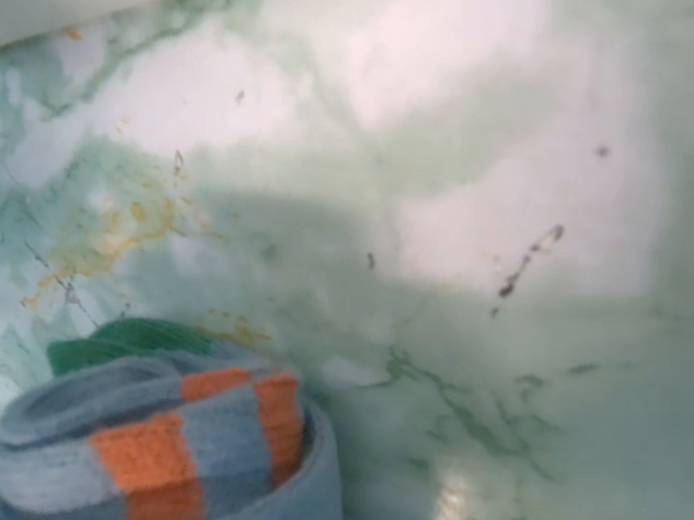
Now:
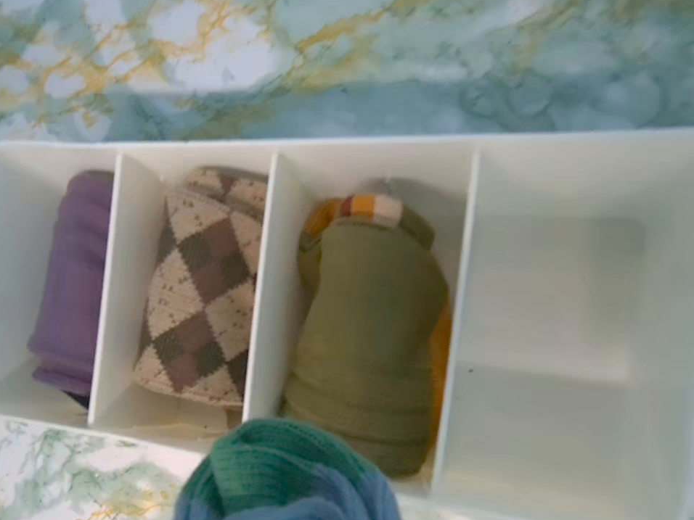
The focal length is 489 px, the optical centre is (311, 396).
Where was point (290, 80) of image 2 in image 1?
out of view
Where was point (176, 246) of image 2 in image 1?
out of view
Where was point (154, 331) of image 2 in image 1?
out of view
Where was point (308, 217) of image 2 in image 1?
out of view
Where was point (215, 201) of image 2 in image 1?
out of view
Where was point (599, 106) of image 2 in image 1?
out of view
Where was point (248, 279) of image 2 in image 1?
out of view
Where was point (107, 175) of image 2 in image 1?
out of view
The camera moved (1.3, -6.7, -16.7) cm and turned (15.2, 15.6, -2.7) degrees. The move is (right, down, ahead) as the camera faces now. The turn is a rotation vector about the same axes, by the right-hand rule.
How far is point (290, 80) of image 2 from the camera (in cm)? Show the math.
In image 1: out of view, so can't triangulate
Depth ≈ 25.5 cm
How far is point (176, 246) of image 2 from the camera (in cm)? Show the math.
In image 1: out of view, so can't triangulate
Depth ≈ 19.9 cm
